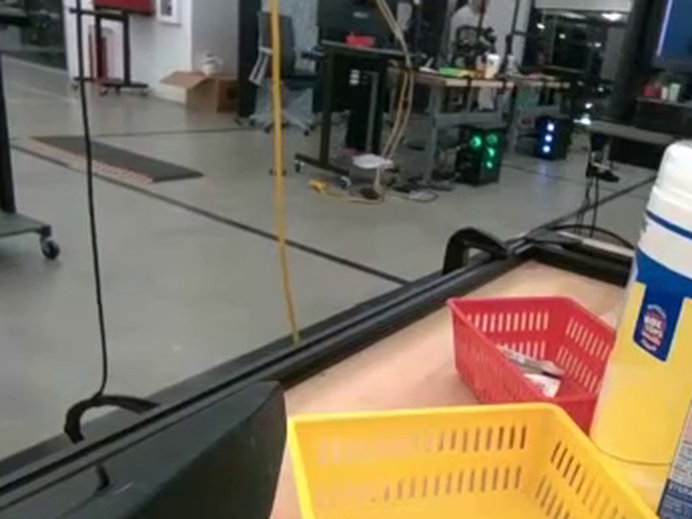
Give me the range from the camera to the point at (x=177, y=341). (Unit: m) No need to be exact.
Answer:
1.9m
What depth does the camera see the point at (x=502, y=9) at (m)? No need to be exact.
Answer:
4.5m
From this vantage point, how far off is the point at (x=458, y=117) (m)? No need to be exact.
Answer:
3.9m
The point at (x=458, y=117) to the point at (x=177, y=341), how far (m)? No need to be exact.
Answer:
2.6m
Depth comparison between the point at (x=251, y=225) and the point at (x=370, y=181): which is farther?
Answer:
the point at (x=370, y=181)
Depth to the point at (x=171, y=129), please. (Unit: m) No need to be exact.
Answer:
4.4m
